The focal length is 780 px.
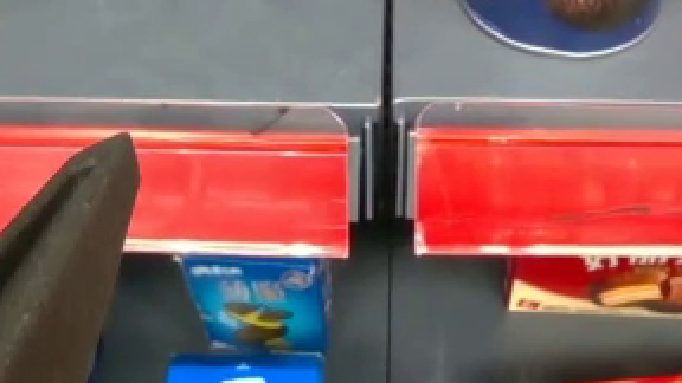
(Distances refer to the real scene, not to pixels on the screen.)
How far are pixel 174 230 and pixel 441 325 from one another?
1.311 ft

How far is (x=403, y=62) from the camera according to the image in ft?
0.796

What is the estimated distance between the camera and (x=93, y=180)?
0.352 ft

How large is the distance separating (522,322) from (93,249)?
21.48 inches

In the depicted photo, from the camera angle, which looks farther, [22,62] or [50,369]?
[22,62]

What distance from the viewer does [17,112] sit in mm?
243

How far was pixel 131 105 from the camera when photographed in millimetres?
239

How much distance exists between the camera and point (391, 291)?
25.00 inches

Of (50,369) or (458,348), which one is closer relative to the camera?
(50,369)

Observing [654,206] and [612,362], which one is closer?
[654,206]

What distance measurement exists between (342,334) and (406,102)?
407mm

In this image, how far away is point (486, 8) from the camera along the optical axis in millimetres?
243

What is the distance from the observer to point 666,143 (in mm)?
224

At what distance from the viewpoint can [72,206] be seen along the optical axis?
0.103 m

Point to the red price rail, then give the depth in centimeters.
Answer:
[223, 187], 23.9 centimeters

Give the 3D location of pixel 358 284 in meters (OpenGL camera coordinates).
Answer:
(0.016, -0.077, -0.640)

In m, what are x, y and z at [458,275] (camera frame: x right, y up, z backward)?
(0.098, -0.070, -0.639)

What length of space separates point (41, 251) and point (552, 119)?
0.168m
